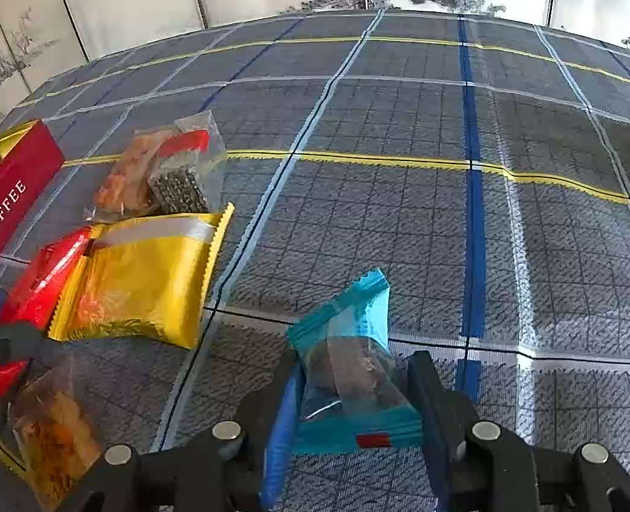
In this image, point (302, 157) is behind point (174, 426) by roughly 3 inches.
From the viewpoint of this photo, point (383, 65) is 11 inches away.
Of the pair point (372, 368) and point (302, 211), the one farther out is point (302, 211).
